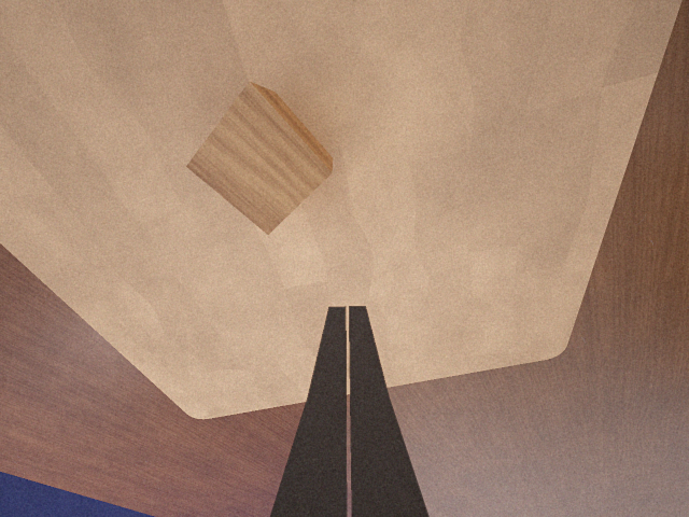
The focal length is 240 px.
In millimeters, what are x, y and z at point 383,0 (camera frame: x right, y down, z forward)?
(14, -94, 88)

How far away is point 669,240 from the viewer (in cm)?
14.5

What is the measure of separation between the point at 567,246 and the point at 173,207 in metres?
0.22

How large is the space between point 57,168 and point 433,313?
0.22 metres

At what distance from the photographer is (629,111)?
10.9 cm

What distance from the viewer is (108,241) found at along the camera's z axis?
0.13 meters

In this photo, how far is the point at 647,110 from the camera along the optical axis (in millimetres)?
110

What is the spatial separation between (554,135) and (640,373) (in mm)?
247

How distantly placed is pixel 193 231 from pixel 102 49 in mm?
76

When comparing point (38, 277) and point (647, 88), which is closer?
point (647, 88)

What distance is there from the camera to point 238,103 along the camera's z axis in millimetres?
74

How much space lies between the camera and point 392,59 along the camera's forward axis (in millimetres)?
97

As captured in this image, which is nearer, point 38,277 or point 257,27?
point 257,27

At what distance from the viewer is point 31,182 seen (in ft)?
0.38

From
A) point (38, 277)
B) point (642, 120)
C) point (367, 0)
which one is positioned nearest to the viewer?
point (367, 0)

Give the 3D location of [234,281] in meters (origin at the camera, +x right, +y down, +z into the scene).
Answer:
(-0.068, 0.014, 0.149)

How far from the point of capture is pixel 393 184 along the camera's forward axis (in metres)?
0.12

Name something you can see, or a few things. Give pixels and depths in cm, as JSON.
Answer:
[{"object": "block", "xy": [262, 158], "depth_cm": 8.2}]
